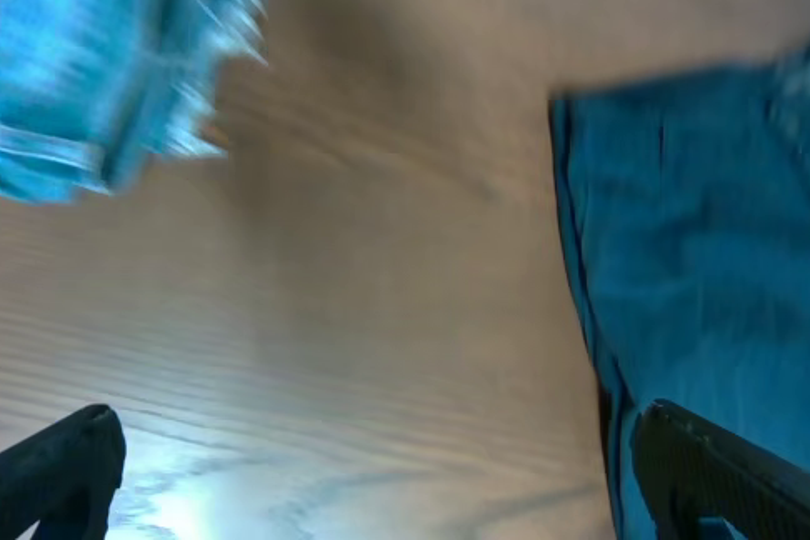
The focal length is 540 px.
how far is the hand from the navy fabric at 732,165 at the finger tips
(Unit: centimeters) Round it.
~41 centimetres

